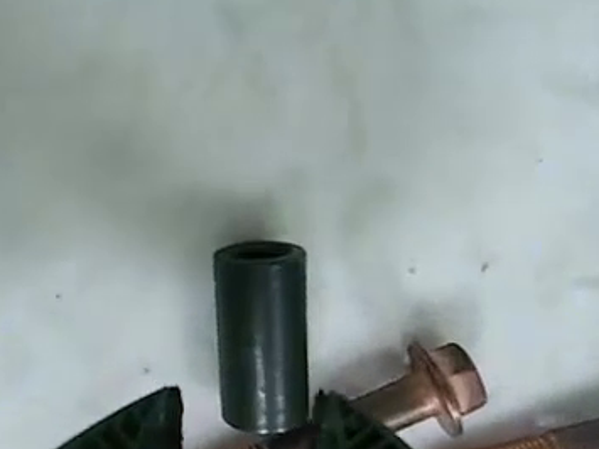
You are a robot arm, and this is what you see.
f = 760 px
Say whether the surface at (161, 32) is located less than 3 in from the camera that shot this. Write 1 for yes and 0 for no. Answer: 0
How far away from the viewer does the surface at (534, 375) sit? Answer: 7.2 in, roughly.
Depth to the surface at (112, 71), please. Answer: Looks like 5.5 in.
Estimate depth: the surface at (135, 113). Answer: Estimated at 5.7 in.
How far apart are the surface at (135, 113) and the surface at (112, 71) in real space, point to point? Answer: Best guess: 0.3 in.
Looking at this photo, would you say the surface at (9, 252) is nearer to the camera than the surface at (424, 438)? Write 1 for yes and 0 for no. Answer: 1
